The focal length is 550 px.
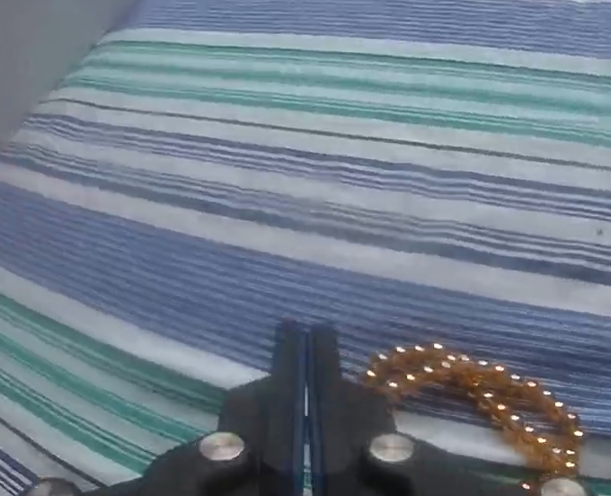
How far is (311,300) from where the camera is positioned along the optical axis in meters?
0.236

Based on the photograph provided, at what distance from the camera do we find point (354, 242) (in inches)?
9.67

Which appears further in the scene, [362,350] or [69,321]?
[69,321]

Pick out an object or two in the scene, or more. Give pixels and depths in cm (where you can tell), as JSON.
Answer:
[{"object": "striped cloth", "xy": [491, 72], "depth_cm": 27.7}, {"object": "gold bead bracelet", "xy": [491, 400]}]

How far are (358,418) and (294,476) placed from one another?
1.7 centimetres

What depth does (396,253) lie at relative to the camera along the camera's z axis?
237 millimetres

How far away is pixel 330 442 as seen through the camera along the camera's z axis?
0.088 metres

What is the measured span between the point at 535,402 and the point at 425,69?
0.619 feet

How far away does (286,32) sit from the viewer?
339mm

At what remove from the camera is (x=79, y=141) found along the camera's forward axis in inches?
13.23

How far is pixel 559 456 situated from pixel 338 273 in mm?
119

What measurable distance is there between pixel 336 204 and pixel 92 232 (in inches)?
5.40

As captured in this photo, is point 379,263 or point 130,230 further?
point 130,230

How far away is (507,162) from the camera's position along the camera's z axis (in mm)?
245

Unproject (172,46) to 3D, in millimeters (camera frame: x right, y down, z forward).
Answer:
(-95, -141, 364)

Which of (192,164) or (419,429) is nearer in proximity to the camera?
(419,429)

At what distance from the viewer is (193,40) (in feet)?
1.183

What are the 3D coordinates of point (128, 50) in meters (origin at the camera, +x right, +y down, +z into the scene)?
(-0.131, -0.142, 0.372)
